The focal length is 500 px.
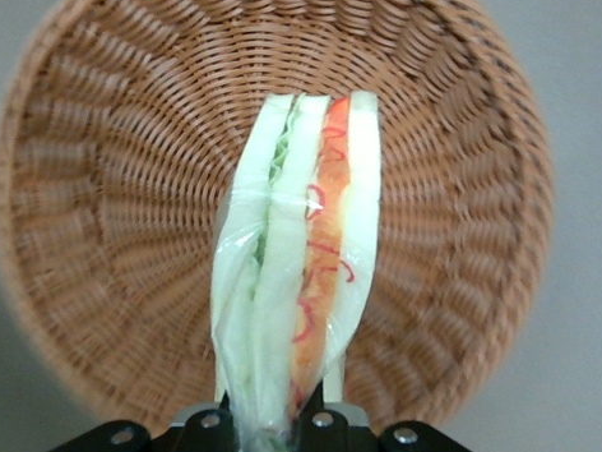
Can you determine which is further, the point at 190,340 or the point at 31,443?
the point at 31,443

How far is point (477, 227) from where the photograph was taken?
0.896 ft

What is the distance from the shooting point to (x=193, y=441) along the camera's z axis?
11.0 cm

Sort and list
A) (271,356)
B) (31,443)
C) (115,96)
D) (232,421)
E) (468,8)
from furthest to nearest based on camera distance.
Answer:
(31,443), (115,96), (468,8), (271,356), (232,421)

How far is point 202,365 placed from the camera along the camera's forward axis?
31.0 cm

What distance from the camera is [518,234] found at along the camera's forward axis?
248 millimetres

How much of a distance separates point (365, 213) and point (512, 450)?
0.247 m

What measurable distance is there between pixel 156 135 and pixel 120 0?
0.246ft

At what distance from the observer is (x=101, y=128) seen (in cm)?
29.9

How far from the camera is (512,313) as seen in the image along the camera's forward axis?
25.0cm

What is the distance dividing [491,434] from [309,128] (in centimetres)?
25.2

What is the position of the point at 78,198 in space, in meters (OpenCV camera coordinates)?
(-0.133, -0.017, 0.301)

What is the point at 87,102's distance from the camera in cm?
28.5

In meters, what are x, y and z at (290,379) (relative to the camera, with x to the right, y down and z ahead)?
(-0.003, 0.042, 0.135)

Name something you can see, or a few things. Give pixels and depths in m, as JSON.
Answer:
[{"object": "woven bowl", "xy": [100, 190], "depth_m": 0.307}]

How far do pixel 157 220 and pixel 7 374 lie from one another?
0.159 m

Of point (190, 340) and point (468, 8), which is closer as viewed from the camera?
point (468, 8)

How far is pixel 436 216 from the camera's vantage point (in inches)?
11.35
